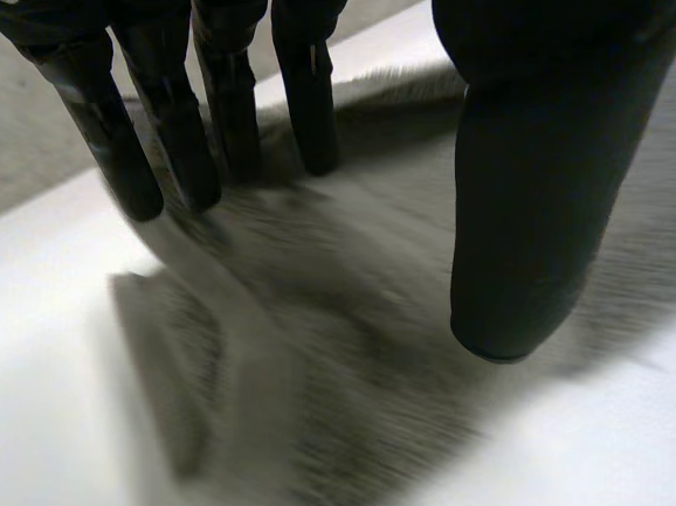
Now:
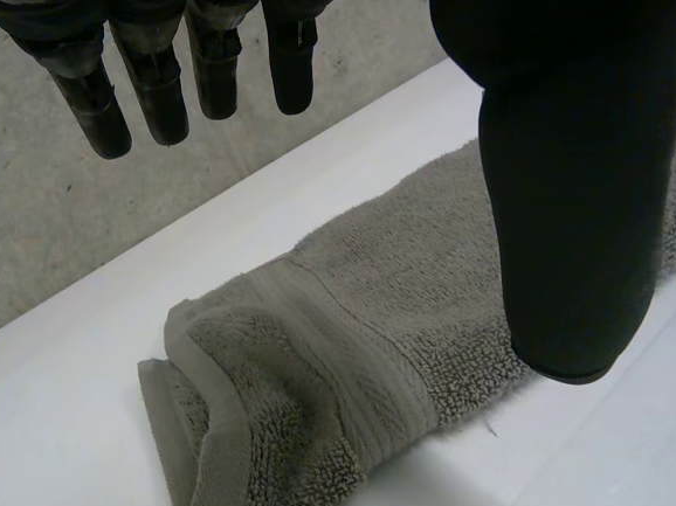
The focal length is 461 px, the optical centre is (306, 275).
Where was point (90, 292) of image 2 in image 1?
[48, 210]
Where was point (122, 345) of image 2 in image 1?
[86, 266]
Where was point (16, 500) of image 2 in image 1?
out of view
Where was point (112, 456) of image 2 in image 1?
[74, 394]
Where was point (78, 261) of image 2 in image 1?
[34, 175]
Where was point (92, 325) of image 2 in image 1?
[50, 245]
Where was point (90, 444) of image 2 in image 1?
[45, 380]
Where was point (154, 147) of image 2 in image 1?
hidden
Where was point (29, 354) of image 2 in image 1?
out of view
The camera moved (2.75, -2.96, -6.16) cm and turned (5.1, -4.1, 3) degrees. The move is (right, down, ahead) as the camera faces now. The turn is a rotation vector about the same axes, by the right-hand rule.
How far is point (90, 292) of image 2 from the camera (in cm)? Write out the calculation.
Same point in image 1: (48, 210)
Lens distortion: small
Corrected for the turn = (48, 210) rotated by (-5.1, 4.1, -3) degrees = (90, 265)
Parallax in y = 265 - 292 = -27 px
Pixels from centre = 265 - 275 = -10 px
Depth = (focal length × move down - pixels from centre × move ahead) / parallax = (461 × (-2.96) - (-10) × (-6.16)) / (-27) = (-1364.56 - 61.6) / (-27) = -1426.16 / (-27) = 52.8 cm
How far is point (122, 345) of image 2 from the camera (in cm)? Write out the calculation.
Same point in image 1: (86, 266)
Lens distortion: small
Corrected for the turn = (86, 266) rotated by (-5.1, 4.1, -3) degrees = (125, 317)
Parallax in y = 317 - 345 = -28 px
Pixels from centre = 317 - 275 = 42 px
Depth = (focal length × move down - pixels from centre × move ahead) / parallax = (461 × (-2.96) - 42 × (-6.16)) / (-28) = (-1364.56 - (-258.72)) / (-28) = -1105.84 / (-28) = 39.5 cm
